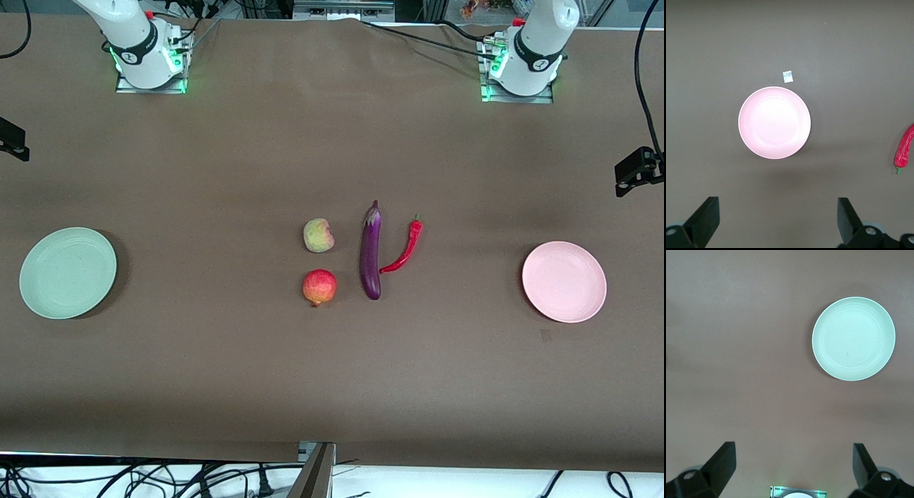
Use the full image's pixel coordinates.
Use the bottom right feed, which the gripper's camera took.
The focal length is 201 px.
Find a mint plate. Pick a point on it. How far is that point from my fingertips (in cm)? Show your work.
Where the fingertips would meet: pixel (796, 447), depth: about 16.4 cm
Mint plate: pixel (853, 338), depth: about 55.7 cm
Forward = object depth - fingertip depth = 55.7 - 16.4 = 39.3 cm
Right of the fingertips: about 13.5 cm
Down from the fingertips: about -16.1 cm
Straight-line distance = sqrt(forward^2 + right^2 + down^2) = sqrt(39.3^2 + 13.5^2 + (-16.1)^2) = 44.6 cm
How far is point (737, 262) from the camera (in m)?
0.519
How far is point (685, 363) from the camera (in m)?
0.583
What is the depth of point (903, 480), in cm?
66.5
